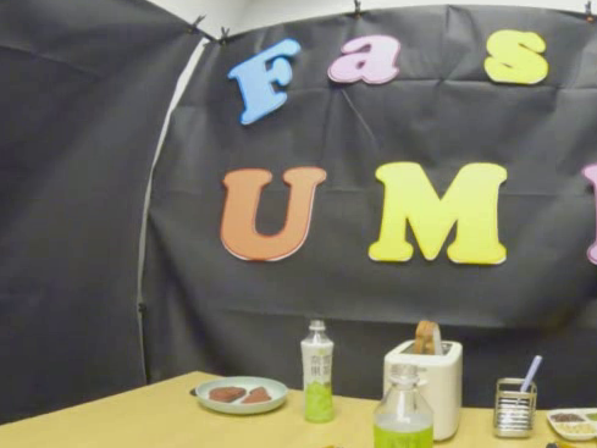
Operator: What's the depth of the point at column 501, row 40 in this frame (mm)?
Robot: Maybe 984 mm.
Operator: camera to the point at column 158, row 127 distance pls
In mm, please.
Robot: The camera is 1350 mm from the point at column 158, row 127.
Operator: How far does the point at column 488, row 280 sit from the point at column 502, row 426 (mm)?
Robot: Best guess: 401 mm.
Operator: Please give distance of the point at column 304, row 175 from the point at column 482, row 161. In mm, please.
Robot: Roughly 481 mm in a straight line.
